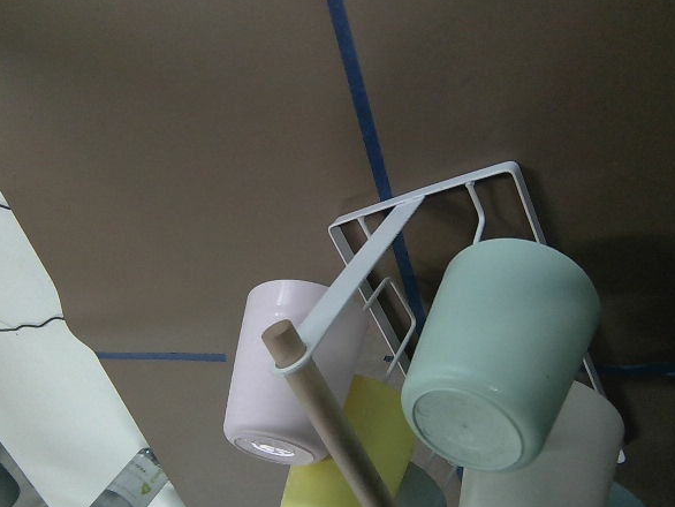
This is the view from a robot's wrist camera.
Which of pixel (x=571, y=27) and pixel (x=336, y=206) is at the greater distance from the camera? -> I think pixel (x=336, y=206).
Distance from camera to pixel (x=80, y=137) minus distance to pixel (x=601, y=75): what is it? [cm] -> 17.4 cm behind.
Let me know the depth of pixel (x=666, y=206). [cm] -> Estimated at 29.2 cm.
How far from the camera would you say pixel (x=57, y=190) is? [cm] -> Somewhere near 49.4 cm.
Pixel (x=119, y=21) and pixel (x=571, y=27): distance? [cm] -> I get 29.6 cm.
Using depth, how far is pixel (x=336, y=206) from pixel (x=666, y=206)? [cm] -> It's about 19.8 cm.
